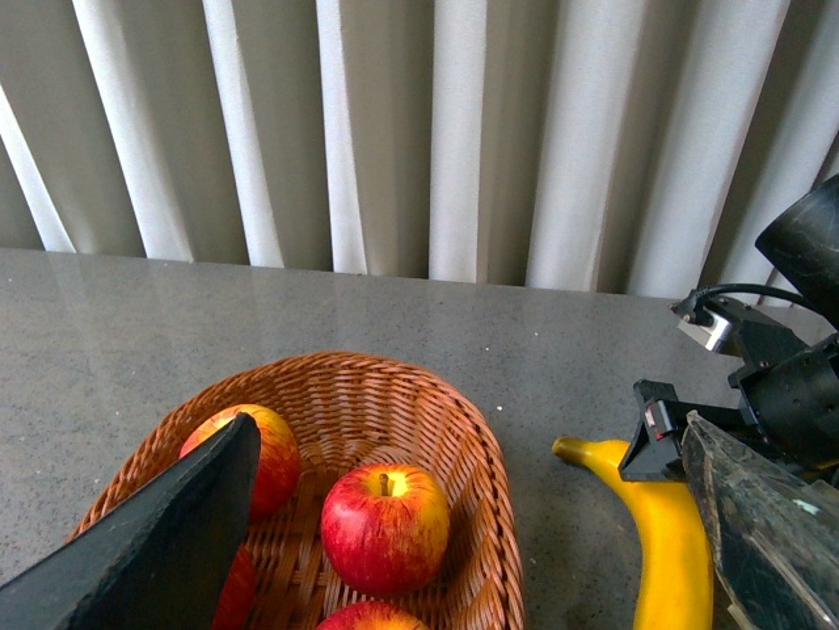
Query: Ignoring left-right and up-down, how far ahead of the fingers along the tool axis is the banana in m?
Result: 0.108 metres.
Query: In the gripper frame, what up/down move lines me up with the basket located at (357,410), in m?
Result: 0.198 metres down.
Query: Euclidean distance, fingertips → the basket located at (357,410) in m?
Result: 0.321 metres.
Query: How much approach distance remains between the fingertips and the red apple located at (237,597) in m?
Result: 0.080 metres.
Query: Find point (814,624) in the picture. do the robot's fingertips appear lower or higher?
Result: Higher.
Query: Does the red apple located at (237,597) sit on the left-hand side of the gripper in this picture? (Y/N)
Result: Y.
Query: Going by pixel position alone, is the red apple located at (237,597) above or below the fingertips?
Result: Below.
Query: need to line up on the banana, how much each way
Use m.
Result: 0.140 metres to the right / 0.204 metres down.
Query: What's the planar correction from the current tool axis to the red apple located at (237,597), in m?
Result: 0.100 metres to the left / 0.183 metres down.
